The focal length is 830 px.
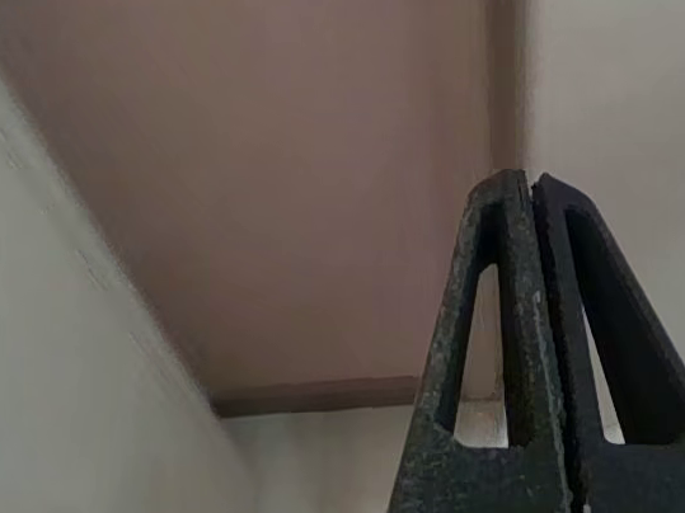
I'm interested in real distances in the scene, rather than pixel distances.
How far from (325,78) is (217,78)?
0.228 ft

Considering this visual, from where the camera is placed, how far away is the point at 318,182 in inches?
24.61

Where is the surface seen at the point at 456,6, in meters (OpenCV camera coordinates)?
(0.069, -0.151, 0.492)

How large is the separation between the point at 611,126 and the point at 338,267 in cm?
30.2

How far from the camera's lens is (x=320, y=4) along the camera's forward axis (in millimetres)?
496

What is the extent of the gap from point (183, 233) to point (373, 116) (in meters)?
0.198

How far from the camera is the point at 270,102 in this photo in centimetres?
56.3

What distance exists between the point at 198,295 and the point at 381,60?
31.0 centimetres

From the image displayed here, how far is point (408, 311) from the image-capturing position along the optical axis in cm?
76.6

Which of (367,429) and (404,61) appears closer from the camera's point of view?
(404,61)

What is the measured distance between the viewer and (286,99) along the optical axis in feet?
1.838

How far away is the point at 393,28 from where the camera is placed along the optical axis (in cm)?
50.9

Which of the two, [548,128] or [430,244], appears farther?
[430,244]

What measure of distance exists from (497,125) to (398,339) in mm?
307

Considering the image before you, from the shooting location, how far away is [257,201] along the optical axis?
0.644m

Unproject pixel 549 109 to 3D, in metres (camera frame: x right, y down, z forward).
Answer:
(0.118, -0.084, 0.460)

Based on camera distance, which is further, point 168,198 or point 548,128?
point 168,198

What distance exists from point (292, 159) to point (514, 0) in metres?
0.215

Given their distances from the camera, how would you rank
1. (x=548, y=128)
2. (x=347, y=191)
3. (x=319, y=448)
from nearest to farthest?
(x=548, y=128), (x=347, y=191), (x=319, y=448)

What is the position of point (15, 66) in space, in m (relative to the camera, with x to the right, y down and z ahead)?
(-0.204, -0.121, 0.550)

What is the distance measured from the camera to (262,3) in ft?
1.637

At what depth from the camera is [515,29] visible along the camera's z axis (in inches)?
18.13

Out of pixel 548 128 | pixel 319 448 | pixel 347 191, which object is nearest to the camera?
pixel 548 128
